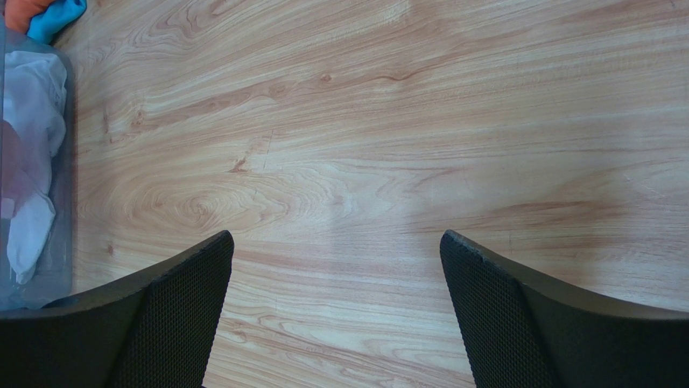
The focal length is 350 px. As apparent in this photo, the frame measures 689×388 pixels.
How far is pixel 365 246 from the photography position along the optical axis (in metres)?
0.231

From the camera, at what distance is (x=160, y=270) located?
0.322ft

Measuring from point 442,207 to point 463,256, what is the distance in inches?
3.34

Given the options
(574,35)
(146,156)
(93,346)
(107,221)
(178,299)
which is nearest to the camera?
(93,346)

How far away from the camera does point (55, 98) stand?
1.688 feet

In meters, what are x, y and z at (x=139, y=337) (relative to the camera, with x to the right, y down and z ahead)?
(-0.047, 0.033, 0.080)

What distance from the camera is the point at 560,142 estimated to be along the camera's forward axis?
171 millimetres

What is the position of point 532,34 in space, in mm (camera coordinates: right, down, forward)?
(100, -83, 179)

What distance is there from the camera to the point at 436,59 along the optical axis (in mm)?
208

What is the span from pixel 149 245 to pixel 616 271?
1.352 ft

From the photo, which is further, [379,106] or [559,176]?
[379,106]

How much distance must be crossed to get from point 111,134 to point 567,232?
1.671 ft

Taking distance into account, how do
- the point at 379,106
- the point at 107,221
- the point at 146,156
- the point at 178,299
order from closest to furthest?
the point at 178,299 < the point at 379,106 < the point at 146,156 < the point at 107,221

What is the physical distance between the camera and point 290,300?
267mm

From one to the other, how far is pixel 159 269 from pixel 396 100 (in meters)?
0.172

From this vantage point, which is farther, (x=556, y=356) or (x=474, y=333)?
(x=474, y=333)

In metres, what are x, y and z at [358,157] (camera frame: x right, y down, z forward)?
(0.012, -0.024, 0.237)

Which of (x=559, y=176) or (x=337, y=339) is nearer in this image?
(x=559, y=176)

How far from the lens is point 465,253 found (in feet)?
0.394

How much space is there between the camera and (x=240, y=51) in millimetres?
311

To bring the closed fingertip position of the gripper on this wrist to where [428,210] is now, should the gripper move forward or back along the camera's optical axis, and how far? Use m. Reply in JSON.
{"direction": "forward", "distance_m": 0.058}

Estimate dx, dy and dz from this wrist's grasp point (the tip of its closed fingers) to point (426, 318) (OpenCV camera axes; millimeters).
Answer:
(51, 58, 57)

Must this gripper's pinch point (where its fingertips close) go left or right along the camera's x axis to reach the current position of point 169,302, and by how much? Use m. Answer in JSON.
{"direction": "left", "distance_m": 0.046}

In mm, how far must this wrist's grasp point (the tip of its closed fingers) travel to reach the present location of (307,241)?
114

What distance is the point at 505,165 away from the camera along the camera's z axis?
0.185 meters

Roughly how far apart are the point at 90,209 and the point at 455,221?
502 millimetres

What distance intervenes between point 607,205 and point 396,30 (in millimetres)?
155
